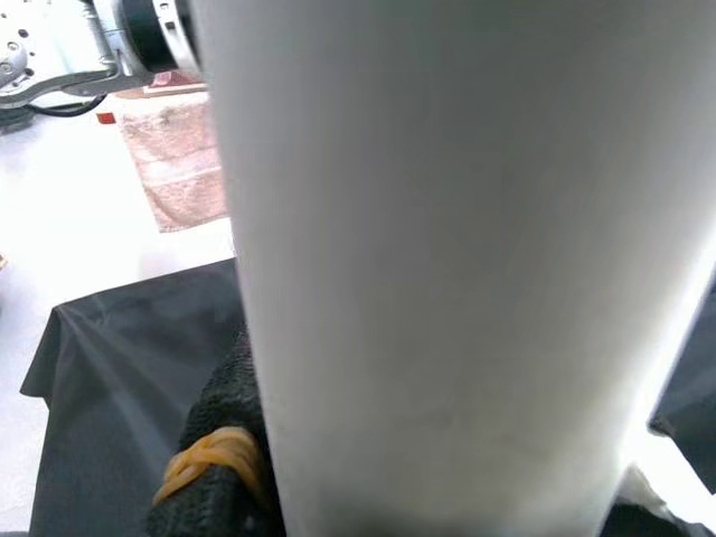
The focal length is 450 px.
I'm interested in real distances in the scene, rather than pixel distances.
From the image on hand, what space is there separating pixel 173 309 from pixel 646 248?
344mm

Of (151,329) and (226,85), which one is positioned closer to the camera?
(226,85)

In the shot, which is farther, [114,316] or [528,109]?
[114,316]

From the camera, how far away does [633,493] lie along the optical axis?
0.201 ft

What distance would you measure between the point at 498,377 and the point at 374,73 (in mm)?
32

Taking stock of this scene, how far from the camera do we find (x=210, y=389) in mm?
67

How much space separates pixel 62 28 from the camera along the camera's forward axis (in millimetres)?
251

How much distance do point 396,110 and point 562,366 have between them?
3.1 centimetres

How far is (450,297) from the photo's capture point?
0.044 metres

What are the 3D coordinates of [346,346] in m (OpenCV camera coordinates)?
(-0.001, 0.009, 0.049)

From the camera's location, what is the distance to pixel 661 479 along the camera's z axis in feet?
0.198

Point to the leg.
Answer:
(448, 247)

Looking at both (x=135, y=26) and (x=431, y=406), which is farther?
(x=135, y=26)

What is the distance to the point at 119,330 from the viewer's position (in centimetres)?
32.6

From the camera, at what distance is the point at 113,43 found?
0.261m

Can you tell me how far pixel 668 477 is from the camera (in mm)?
60

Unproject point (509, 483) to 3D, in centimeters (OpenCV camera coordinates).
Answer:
(1.9, 2.7, 5.5)
